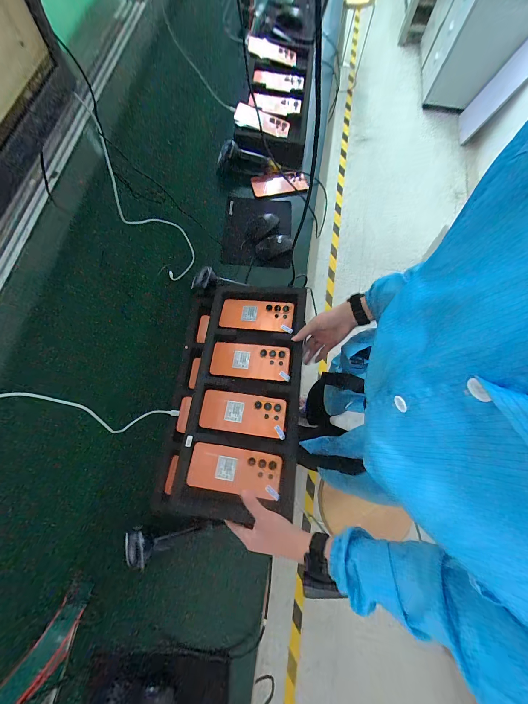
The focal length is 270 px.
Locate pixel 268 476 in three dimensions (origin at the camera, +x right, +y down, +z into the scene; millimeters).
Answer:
(7, 233, 502)

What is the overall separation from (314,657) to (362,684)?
222 millimetres

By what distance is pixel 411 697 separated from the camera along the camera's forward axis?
1.153 meters

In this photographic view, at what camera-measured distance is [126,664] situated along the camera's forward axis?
1.544 feet

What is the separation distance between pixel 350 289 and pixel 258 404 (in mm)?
1208

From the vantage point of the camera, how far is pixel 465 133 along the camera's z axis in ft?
5.990

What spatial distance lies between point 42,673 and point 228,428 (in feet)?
1.517

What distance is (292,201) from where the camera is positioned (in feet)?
2.600

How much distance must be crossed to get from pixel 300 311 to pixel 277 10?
4.087 feet

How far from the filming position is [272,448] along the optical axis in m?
0.522

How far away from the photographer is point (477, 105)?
1.794 metres

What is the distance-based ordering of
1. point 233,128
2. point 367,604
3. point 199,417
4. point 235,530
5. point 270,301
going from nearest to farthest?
point 367,604 < point 235,530 < point 199,417 < point 270,301 < point 233,128

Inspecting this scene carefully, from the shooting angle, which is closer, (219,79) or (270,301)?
(270,301)

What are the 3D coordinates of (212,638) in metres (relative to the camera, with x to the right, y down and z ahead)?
(-0.098, 0.540, 0.505)

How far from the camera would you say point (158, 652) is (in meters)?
0.487

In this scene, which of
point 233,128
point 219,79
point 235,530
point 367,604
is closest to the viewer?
point 367,604

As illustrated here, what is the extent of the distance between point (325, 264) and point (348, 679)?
202.2cm

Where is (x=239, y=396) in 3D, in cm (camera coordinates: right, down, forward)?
(-5.1, 9.3, 55.7)

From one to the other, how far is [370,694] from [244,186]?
2.136m

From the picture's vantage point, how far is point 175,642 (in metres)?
0.497

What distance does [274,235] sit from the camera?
754 mm

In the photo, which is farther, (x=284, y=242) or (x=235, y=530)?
(x=284, y=242)
